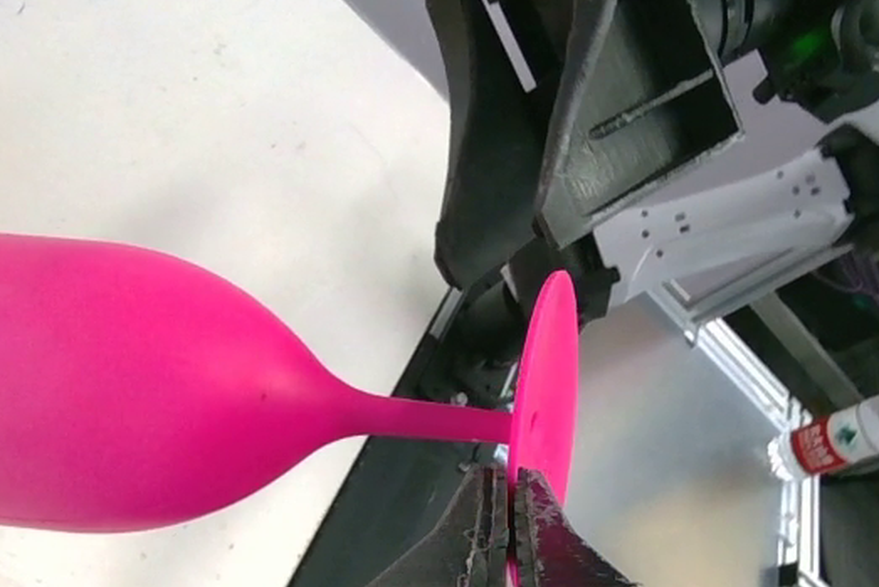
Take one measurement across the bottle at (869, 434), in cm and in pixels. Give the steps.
Actual size ≈ 6.2 cm
Opposite edges: (859, 404), (876, 455)
Size in pixels = √((876 - 859)² + (455 - 404)²) = 54 px
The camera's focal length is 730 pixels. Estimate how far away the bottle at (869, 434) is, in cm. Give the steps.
Depth = focal length × actual size / size in pixels = 730 × 6.2 / 54 = 83.8 cm
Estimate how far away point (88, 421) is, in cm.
16.2
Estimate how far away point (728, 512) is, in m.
0.824
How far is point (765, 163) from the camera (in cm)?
78.2
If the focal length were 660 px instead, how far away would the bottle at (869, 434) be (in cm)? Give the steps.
Depth = focal length × actual size / size in pixels = 660 × 6.2 / 54 = 75.8 cm
